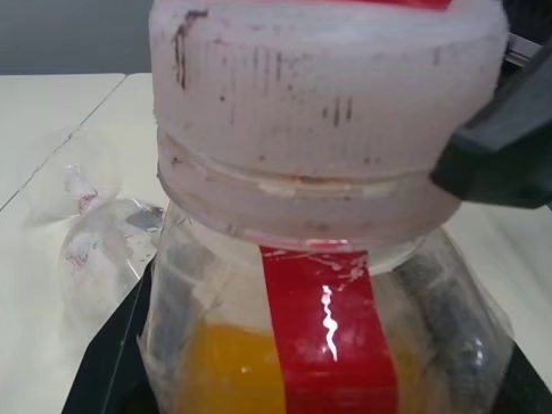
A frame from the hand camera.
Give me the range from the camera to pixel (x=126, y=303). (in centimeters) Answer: 7.1 centimeters.
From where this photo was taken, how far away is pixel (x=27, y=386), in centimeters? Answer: 20.2 centimeters.
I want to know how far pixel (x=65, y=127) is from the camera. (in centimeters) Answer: 43.9 centimeters.
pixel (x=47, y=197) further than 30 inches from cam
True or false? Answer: False.
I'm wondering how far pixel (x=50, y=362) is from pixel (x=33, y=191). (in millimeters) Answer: 176 millimeters.
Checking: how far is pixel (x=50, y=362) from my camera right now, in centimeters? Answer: 21.3 centimeters.
